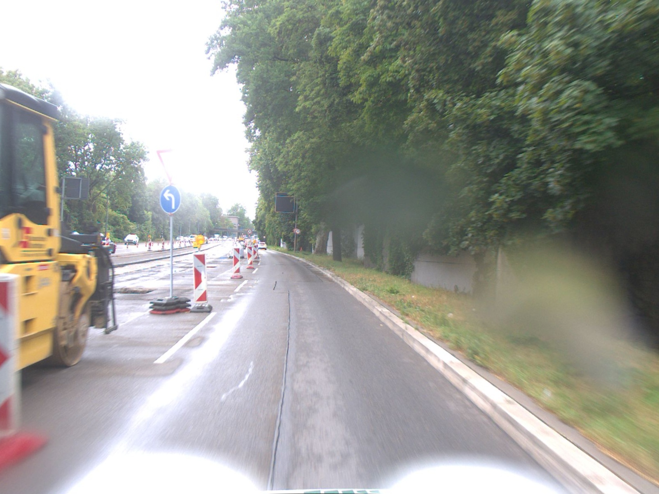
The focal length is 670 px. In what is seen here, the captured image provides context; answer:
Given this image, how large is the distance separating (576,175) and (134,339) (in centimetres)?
734

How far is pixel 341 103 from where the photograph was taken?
3549cm

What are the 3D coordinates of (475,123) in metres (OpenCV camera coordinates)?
(2.93, -2.36, 13.34)

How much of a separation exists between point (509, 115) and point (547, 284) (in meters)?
5.38

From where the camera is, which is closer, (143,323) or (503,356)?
(503,356)

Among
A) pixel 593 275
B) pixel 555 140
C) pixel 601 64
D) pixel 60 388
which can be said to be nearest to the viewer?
pixel 60 388

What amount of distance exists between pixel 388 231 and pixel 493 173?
816 inches

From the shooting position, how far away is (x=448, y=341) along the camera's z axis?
987 cm

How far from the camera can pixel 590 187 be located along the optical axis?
1039 cm

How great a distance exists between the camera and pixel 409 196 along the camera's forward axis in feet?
72.1

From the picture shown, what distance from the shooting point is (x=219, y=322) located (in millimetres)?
12912

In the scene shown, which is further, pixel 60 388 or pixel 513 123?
pixel 513 123

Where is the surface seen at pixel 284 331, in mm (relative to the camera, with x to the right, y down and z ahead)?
(-787, 1406, 11628)

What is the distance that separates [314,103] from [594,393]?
33.6m

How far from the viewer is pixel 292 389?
7064mm

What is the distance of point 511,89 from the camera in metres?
12.6

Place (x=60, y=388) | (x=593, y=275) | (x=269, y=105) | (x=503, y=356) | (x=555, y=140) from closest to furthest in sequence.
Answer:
(x=60, y=388) < (x=503, y=356) < (x=555, y=140) < (x=593, y=275) < (x=269, y=105)

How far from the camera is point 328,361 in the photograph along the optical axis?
8741mm

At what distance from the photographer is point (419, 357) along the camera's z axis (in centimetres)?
918

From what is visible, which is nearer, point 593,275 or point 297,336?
point 297,336

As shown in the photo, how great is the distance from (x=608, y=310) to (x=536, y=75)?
801 centimetres

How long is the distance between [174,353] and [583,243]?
412 inches

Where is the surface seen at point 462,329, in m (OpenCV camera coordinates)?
(2.00, 1.19, 10.08)
